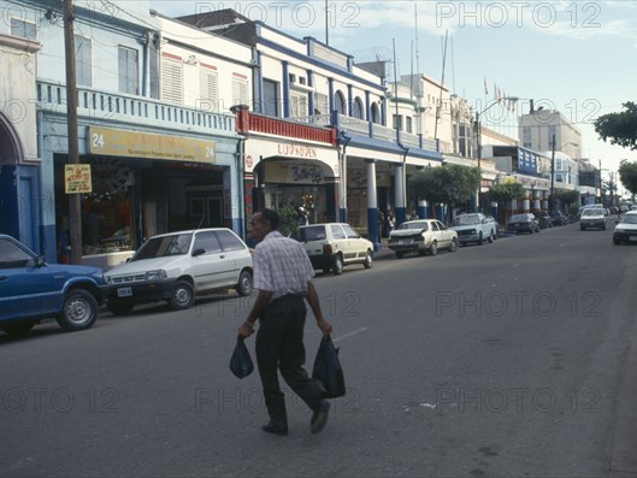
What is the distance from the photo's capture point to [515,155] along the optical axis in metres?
76.0

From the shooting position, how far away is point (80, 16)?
19.3 meters

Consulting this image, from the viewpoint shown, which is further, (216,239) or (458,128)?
(458,128)

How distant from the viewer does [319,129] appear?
2959 centimetres

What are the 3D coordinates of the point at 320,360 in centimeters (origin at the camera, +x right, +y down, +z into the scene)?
(2, 99, 587)

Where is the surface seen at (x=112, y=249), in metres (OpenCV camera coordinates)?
(-6.36, 0.33, 22.30)

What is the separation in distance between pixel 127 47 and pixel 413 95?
1032 inches

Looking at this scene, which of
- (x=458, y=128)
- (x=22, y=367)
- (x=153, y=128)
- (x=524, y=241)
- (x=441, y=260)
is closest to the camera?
(x=22, y=367)

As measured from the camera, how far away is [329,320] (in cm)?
1215

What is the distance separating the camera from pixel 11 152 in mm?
15934

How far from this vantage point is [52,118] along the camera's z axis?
1697cm

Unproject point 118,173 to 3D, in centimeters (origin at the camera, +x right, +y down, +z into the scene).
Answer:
(-615, -200, 2220)

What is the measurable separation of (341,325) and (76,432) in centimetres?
589

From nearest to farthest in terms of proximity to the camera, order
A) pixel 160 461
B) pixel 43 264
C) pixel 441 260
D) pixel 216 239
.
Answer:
1. pixel 160 461
2. pixel 43 264
3. pixel 216 239
4. pixel 441 260

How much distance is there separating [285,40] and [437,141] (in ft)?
54.9

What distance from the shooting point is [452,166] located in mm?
38054

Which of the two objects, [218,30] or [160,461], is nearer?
[160,461]

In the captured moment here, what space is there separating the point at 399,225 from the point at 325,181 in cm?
556

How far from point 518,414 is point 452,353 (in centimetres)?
271

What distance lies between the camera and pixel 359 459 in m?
5.31

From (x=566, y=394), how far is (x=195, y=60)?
1951 centimetres

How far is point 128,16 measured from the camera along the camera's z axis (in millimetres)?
20772

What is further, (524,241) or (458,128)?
(458,128)
